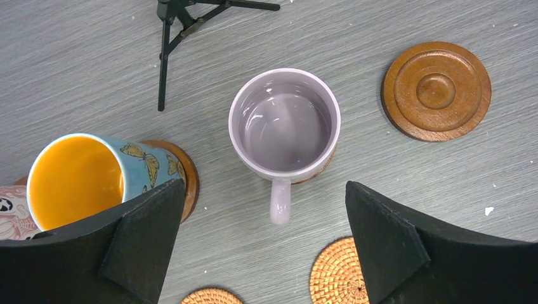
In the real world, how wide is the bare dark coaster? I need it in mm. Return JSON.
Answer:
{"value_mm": 110}
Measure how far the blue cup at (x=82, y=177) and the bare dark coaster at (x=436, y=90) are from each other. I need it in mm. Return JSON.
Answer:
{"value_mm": 373}
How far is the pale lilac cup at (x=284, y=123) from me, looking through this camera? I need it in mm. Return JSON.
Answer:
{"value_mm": 305}
